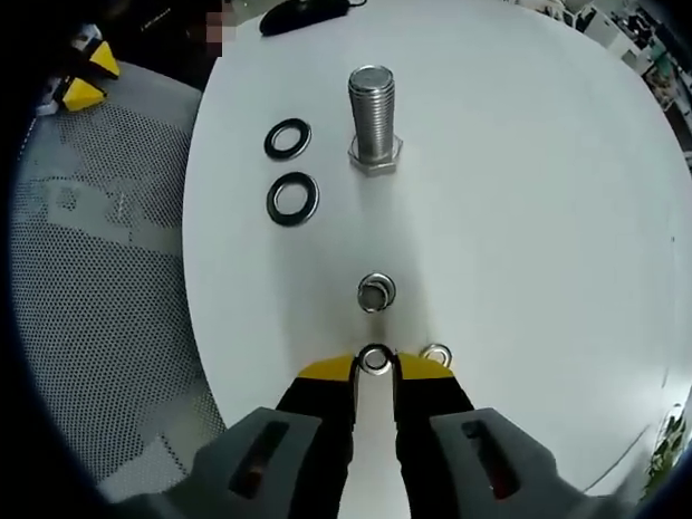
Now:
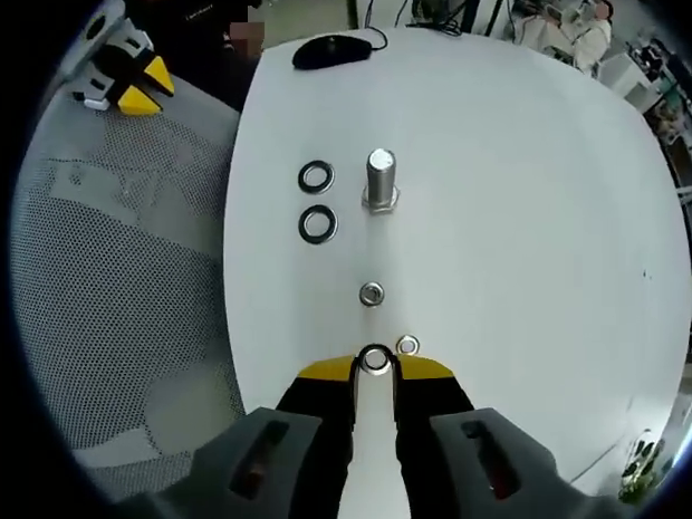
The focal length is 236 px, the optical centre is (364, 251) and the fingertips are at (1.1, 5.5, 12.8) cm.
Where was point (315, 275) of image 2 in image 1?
[294, 264]
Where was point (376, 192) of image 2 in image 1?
[370, 139]
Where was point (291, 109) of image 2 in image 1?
[258, 74]
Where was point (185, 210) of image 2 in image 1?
[146, 206]
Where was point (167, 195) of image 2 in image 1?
[126, 193]
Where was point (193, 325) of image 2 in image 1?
[171, 336]
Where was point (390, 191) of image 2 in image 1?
[388, 138]
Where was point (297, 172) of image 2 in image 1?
[264, 135]
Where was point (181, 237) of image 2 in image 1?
[141, 237]
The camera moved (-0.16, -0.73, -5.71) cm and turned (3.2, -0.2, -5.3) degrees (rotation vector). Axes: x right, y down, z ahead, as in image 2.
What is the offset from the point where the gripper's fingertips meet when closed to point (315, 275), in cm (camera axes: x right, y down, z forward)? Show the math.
Same point in image 1: (294, 264)
Lens distortion: small
Without the rotation = (294, 264) rotated by (-3.2, 0.2, 5.3) degrees = (293, 271)
Shift in x = 293 - 315 = -22 px
Pixels from centre = 293 - 364 = -71 px
Depth = (focal length * move right - pixels from centre * move ahead) / shift = (236 * (-0.16) - (-71) * (-5.71)) / (-22) = (-37.76 - 405.41) / (-22) = -443.17 / (-22) = 20.1 cm
Right of the camera = (x - centre x) * depth / focal length = (315 - 364) * 20.1 / 236 = -4.2 cm
Down from the camera = (y - centre y) * depth / focal length = (275 - 251) * 20.1 / 236 = 2.0 cm
Offset = (right, down, depth) - fingertips = (-4.2, 2.0, 20.1) - (1.1, 5.5, 12.8) = (-5.3, -3.5, 7.3) cm
Between the fingers? no
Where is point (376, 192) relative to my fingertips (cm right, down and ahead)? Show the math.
Same point in image 1: (370, 139)
Lens distortion: too large to triangulate
Depth by eye ≈ 17.3 cm
Right of the camera = (x - centre x) * depth / focal length = (376 - 364) * 17.3 / 236 = 0.9 cm
Down from the camera = (y - centre y) * depth / focal length = (192 - 251) * 17.3 / 236 = -4.3 cm
Offset = (right, down, depth) - fingertips = (0.9, -4.3, 17.3) - (1.1, 5.5, 12.8) = (-0.2, -9.8, 4.5) cm
Between the fingers? no
